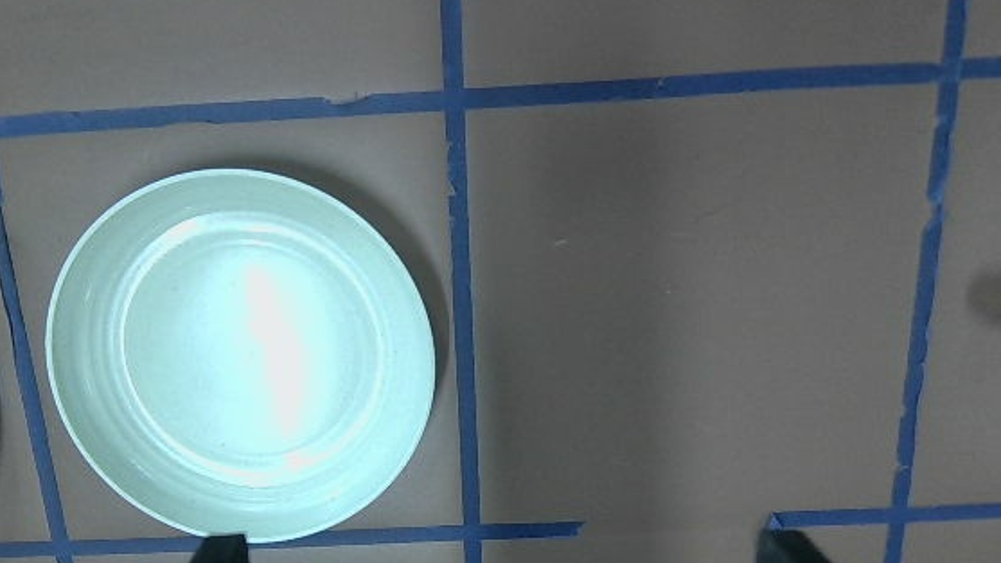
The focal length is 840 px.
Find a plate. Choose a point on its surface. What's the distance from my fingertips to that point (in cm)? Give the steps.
Where the fingertips would meet: pixel (500, 552), depth: about 15.9 cm
Plate: pixel (241, 357), depth: about 44.3 cm
Forward = object depth - fingertip depth = 44.3 - 15.9 = 28.4 cm
Right of the fingertips: about -11.6 cm
Down from the fingertips: about -3.4 cm
Total distance = sqrt(forward^2 + right^2 + down^2) = sqrt(28.4^2 + (-11.6)^2 + (-3.4)^2) = 30.9 cm
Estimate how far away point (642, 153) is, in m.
0.42
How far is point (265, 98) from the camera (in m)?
0.41
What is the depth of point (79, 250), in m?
0.41
